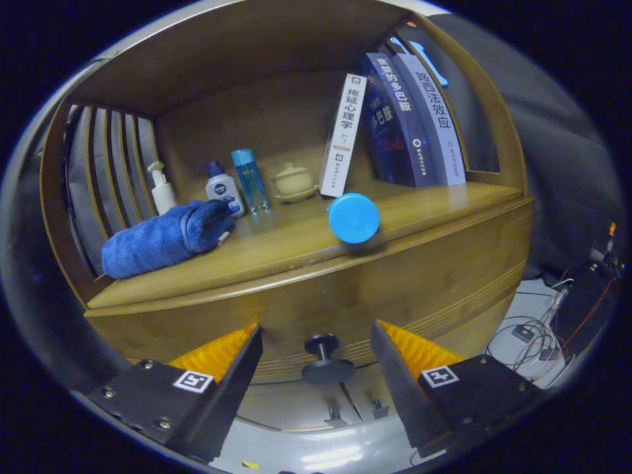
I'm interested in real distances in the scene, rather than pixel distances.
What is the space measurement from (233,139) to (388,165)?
1.094 feet

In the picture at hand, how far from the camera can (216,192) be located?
14.92 inches

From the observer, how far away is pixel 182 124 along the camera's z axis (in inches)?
14.62

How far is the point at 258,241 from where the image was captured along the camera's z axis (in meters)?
0.199

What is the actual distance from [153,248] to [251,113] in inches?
15.65

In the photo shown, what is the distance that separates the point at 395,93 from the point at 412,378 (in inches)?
13.40

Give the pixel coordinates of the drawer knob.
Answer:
(321, 359)

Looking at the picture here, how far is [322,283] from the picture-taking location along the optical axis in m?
0.132

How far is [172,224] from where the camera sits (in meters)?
0.190

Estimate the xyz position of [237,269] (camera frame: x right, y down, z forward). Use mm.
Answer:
(-54, 26, 141)

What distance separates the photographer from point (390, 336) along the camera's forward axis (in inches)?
4.42

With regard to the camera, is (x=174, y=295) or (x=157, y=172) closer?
(x=174, y=295)

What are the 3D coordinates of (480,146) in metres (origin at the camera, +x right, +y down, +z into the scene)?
(0.650, -0.423, 0.590)

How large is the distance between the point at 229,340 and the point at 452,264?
17.1cm

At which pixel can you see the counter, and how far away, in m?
(298, 247), 0.156 m

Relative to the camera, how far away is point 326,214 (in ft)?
0.761

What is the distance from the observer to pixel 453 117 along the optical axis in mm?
212

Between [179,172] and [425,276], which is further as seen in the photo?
[179,172]

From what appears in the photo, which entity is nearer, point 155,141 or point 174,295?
point 174,295
